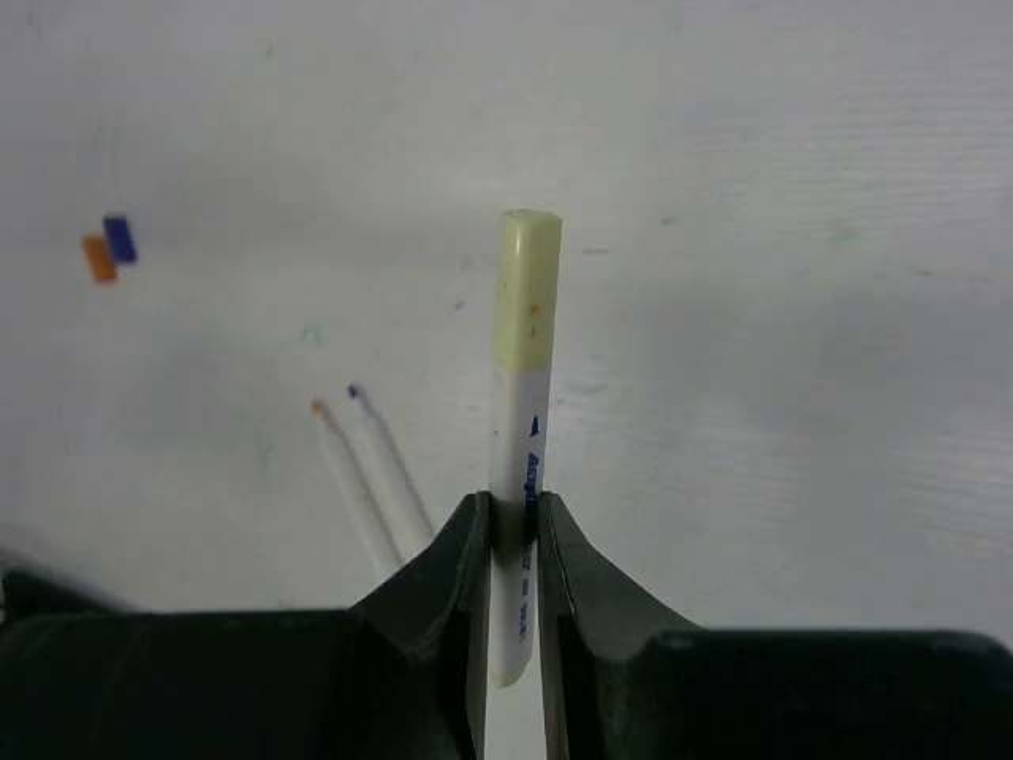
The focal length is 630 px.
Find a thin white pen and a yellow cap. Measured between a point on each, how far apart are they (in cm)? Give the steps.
Thin white pen: pixel (339, 459), depth ≈ 35.1 cm
Yellow cap: pixel (529, 233), depth ≈ 11.5 cm
Gap across the image ≈ 12.4 cm
Depth gap = 35.1 − 11.5 = 23.6 cm
Total distance = √(gap across the image² + depth gap²) = √(12.4² + 23.6²) = 26.7 cm
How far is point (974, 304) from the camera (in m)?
0.202
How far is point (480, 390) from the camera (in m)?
0.298
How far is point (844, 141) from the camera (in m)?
0.210
